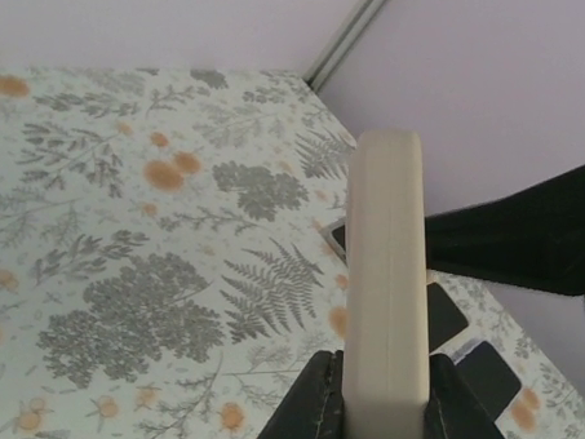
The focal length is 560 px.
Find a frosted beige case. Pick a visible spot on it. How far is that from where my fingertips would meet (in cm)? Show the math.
Where the fingertips would meet: at (382, 382), depth ~ 9.5 cm
Frosted beige case: at (386, 363), depth ~ 7.7 cm
Ahead = object depth - fingertip depth = 7.7 - 9.5 = -1.8 cm
Right of the fingertips ~ 0.0 cm
Down from the fingertips ~ -0.9 cm
Distance = sqrt(ahead**2 + right**2 + down**2) = sqrt((-1.8)**2 + 0.0**2 + (-0.9)**2) = 2.0 cm
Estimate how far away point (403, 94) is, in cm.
89.3
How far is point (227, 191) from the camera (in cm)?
60.9
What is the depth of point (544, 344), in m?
0.83
